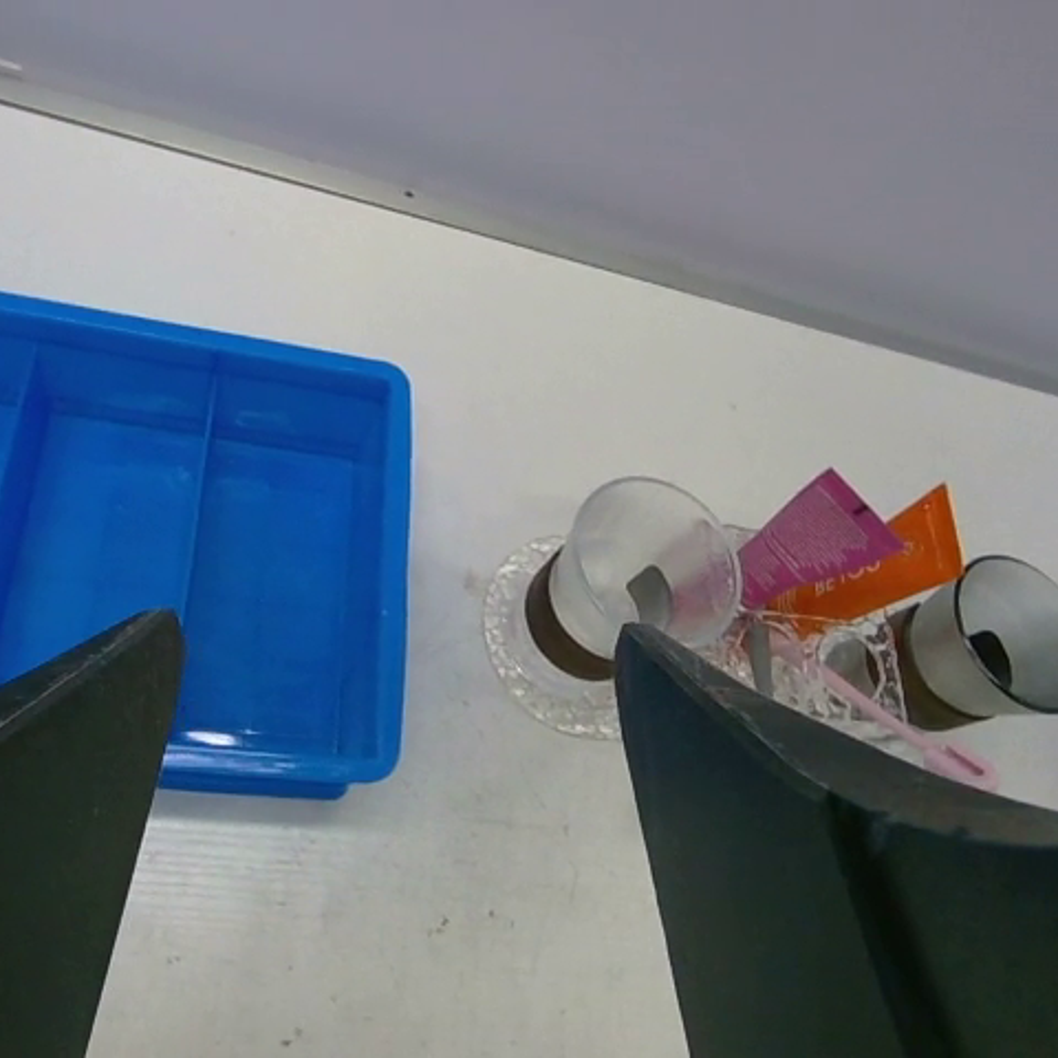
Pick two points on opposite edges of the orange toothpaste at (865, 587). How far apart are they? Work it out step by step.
True size ≈ 8.6 cm
Edge pixels: (803, 631), (955, 526)
Size in pixels = √((955 - 803)² + (631 - 526)²) = 185 px
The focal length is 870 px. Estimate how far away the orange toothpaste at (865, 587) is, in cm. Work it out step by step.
Distance = focal length × true size / size in pixels = 870 × 8.6 / 185 = 40.4 cm
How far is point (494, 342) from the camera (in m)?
0.556
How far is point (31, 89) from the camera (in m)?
0.544
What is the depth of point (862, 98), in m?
0.515
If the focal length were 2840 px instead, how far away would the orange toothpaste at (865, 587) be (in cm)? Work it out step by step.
Distance = focal length × true size / size in pixels = 2840 × 8.6 / 185 = 132.0 cm
